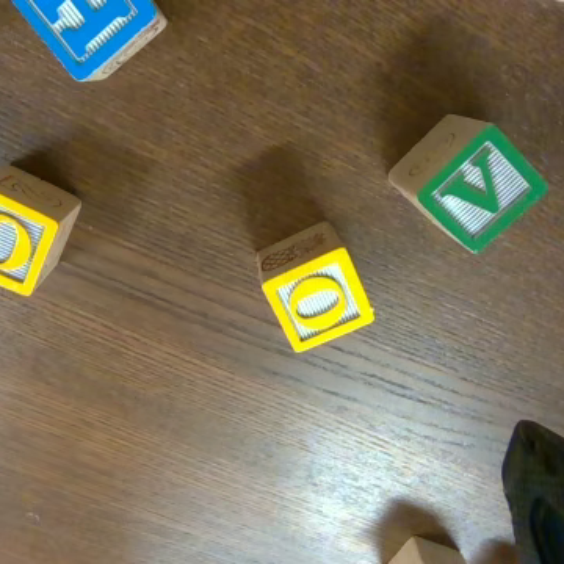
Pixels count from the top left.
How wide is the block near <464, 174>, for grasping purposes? About 4.1 centimeters.
